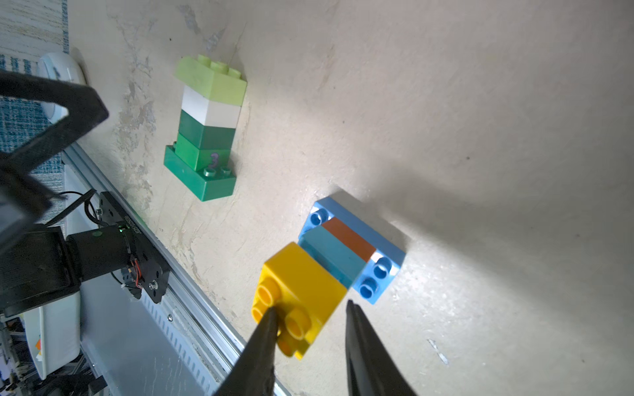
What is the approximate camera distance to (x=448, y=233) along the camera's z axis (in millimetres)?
127

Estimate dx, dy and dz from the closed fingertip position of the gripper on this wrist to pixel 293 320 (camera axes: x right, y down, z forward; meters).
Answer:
(-0.008, -0.008, -0.013)

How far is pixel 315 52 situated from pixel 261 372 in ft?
0.540

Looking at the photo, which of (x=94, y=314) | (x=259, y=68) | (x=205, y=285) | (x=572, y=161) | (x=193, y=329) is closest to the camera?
(x=572, y=161)

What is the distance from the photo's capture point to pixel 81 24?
1.074ft

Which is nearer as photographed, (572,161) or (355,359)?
(355,359)

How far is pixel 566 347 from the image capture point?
0.109 metres

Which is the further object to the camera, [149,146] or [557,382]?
[149,146]

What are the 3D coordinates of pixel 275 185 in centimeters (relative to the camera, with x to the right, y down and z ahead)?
(-3.2, -0.8, 18.6)

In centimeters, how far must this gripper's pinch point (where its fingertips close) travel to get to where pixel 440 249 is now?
8.5

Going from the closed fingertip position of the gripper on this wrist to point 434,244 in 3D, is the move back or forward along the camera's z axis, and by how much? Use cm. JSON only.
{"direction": "forward", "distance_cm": 3.7}

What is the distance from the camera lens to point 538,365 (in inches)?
4.57

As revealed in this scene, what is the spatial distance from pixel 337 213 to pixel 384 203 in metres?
0.031

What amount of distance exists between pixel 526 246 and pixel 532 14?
0.326 ft

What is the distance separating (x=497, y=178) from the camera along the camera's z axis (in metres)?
0.113

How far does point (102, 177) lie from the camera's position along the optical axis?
377 millimetres

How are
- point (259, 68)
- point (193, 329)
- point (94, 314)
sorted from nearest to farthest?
point (259, 68), point (193, 329), point (94, 314)

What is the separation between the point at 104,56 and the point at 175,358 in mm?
413

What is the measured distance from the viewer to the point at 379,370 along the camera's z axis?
0.063 meters

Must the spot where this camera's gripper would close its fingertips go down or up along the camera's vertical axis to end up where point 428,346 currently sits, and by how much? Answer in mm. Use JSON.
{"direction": "down", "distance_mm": 39}

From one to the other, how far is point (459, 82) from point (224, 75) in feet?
0.502

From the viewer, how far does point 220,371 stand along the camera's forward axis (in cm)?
27.2

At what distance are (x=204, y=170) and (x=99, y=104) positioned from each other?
78 millimetres

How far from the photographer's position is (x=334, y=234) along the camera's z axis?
12.5 cm

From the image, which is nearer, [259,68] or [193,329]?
[259,68]

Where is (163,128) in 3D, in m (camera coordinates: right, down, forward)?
(-0.175, -0.073, 0.259)

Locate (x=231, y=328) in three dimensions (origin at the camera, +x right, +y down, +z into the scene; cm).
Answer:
(-9.3, 14.0, 25.2)
